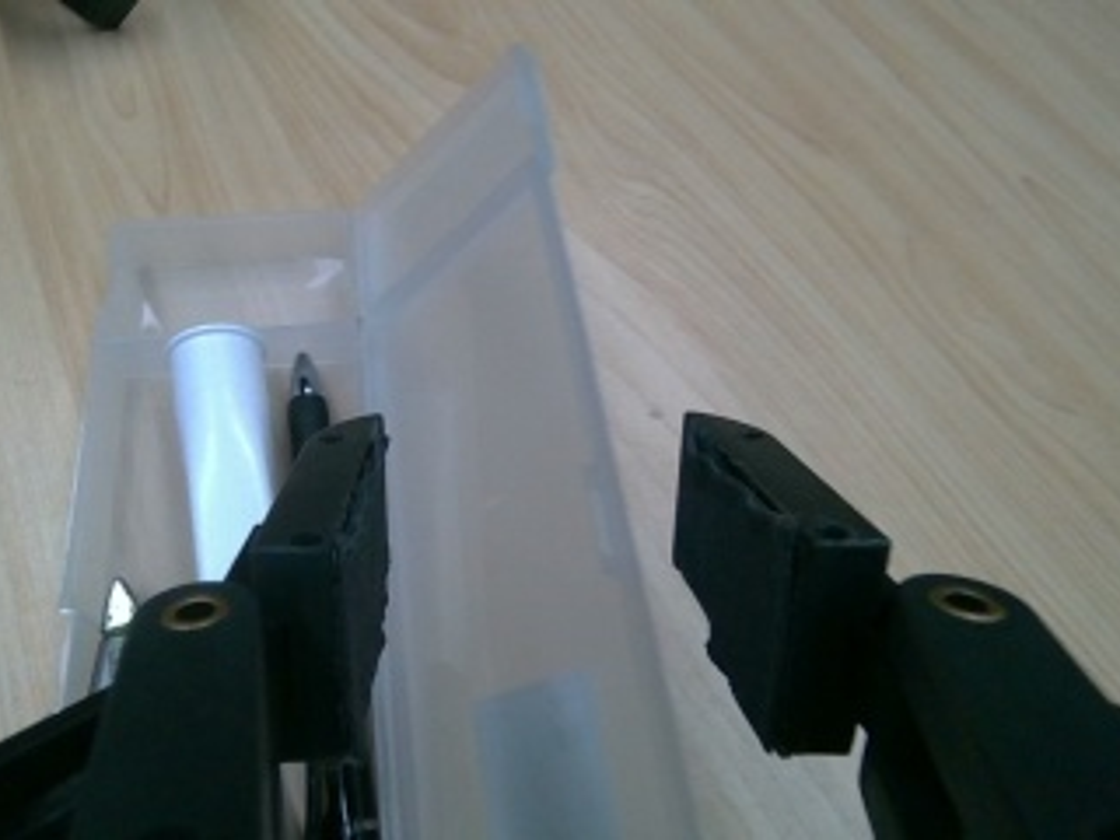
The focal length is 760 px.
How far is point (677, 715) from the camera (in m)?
0.18
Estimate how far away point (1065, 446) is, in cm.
22.7
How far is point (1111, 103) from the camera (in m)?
0.30
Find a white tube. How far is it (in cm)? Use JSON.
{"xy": [218, 358], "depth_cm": 19.6}
